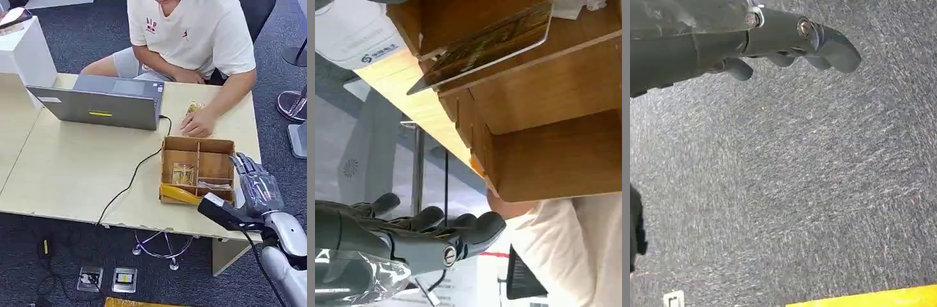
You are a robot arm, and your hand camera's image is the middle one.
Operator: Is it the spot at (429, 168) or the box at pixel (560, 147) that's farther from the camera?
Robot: the spot at (429, 168)
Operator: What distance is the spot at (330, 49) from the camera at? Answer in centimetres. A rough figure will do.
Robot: 21 cm
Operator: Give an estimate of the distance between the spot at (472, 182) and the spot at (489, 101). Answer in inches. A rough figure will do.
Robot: 121 in
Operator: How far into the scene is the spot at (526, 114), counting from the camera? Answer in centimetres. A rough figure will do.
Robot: 23 cm
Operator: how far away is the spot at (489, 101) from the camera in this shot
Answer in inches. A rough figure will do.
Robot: 9 in
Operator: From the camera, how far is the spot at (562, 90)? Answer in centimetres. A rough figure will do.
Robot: 21 cm
